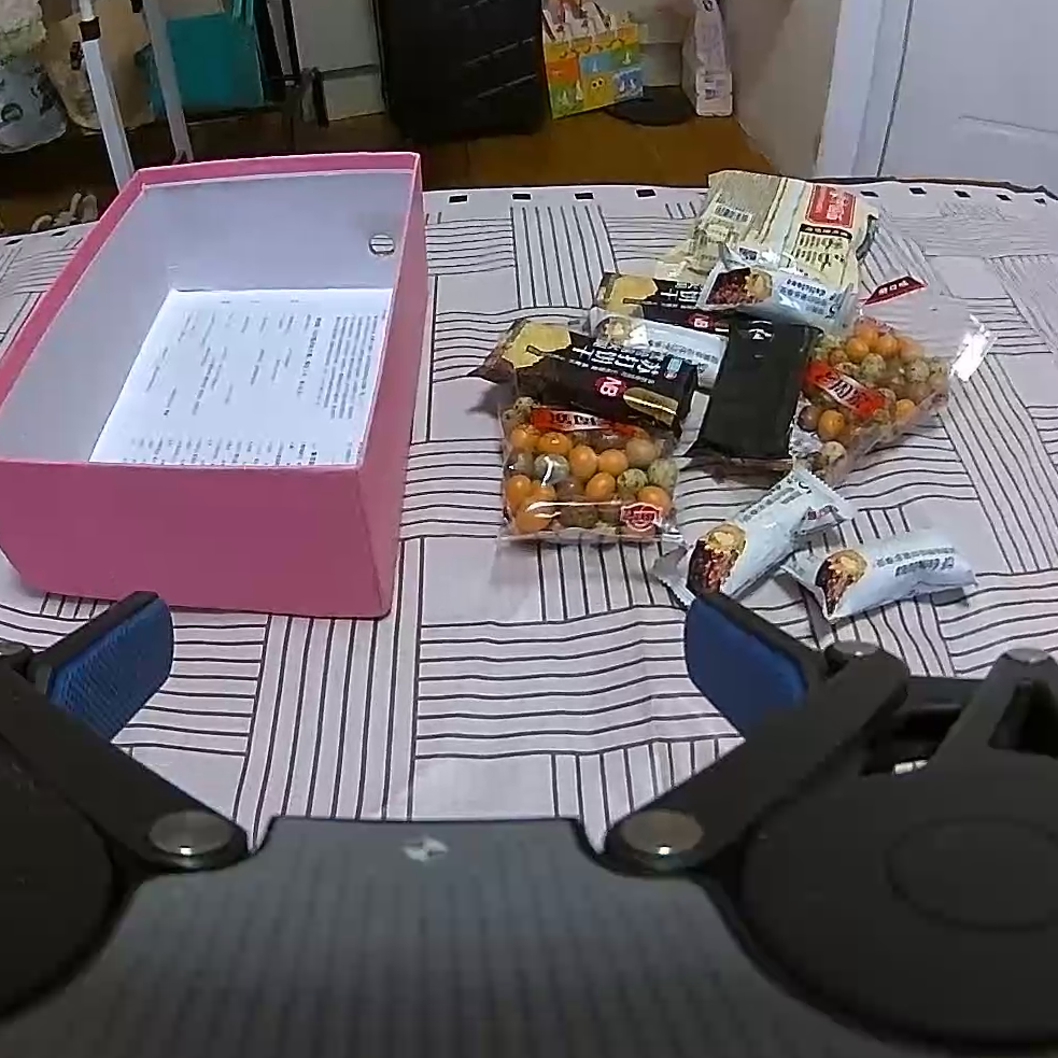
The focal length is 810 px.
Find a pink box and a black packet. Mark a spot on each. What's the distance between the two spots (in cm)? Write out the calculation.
Pink box: pixel (227, 341), depth ~ 56.0 cm
Black packet: pixel (562, 366), depth ~ 44.8 cm
Difference across the image ~ 21.8 cm
Depth difference = 56.0 - 44.8 = 11.2 cm
Distance = sqrt(difference across the image**2 + depth difference**2) = sqrt(21.8**2 + 11.2**2) = 24.5 cm
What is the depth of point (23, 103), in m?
1.545
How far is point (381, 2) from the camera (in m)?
1.536
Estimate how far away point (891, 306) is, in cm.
49.7
